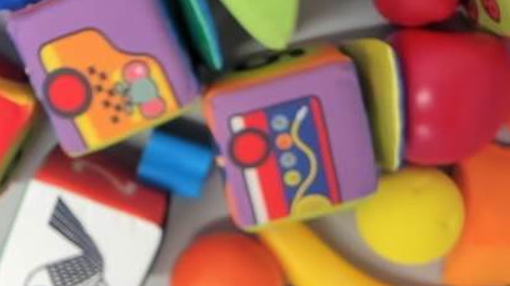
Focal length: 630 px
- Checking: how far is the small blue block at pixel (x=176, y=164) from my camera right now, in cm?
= 38.3
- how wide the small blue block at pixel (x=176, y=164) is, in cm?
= 4.2
